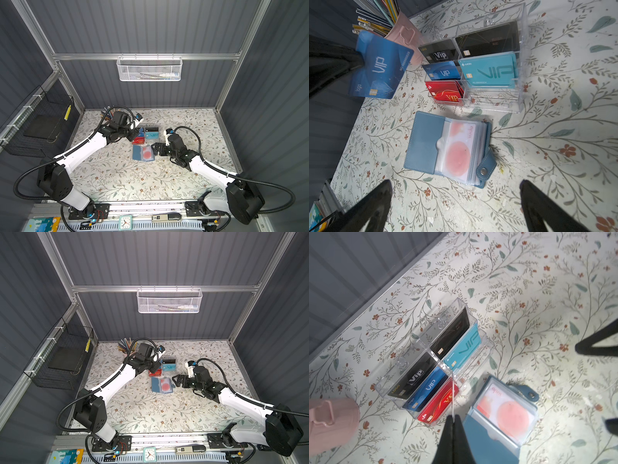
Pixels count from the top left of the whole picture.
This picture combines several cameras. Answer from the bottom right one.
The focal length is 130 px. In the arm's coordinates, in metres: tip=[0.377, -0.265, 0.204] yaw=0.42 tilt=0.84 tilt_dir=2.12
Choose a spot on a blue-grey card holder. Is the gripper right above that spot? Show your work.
Blue-grey card holder: at (483, 437)
Going straight down, the gripper lands at: (464, 409)
Offset right in the picture ≈ 0.033 m
Offset up in the picture ≈ -0.038 m
Picture right, in the arm's axes = (cos(yaw), sin(yaw)) = (cos(0.42), sin(0.42)) = (0.913, 0.408)
Picture up, in the arm's axes = (-sin(yaw), cos(yaw)) = (-0.408, 0.913)
Move = offset right × picture right + offset up × picture up = 0.033 × (0.913, 0.408) + (-0.038) × (-0.408, 0.913) = (0.046, -0.021) m
New position = tip + move = (0.377, -0.265) + (0.046, -0.021) = (0.423, -0.286) m
Length of the move = √(0.046² + (-0.021)²) = 0.051 m
Lined up (within 0.02 m)? 0.051 ≥ 0.02, so no
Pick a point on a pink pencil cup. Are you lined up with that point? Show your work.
Pink pencil cup: at (321, 425)
Going straight down, the gripper lands at: (464, 409)
Offset right in the picture ≈ -0.230 m
Offset up in the picture ≈ -0.018 m
Picture right, in the arm's axes = (cos(yaw), sin(yaw)) = (cos(0.42), sin(0.42)) = (0.913, 0.408)
Picture up, in the arm's axes = (-sin(yaw), cos(yaw)) = (-0.408, 0.913)
Move = offset right × picture right + offset up × picture up = -0.230 × (0.913, 0.408) + (-0.018) × (-0.408, 0.913) = (-0.203, -0.110) m
New position = tip + move = (0.377, -0.265) + (-0.203, -0.110) = (0.174, -0.375) m
Length of the move = √((-0.203)² + (-0.110)²) = 0.231 m
Lined up (within 0.02 m)? 0.231 ≥ 0.02, so no
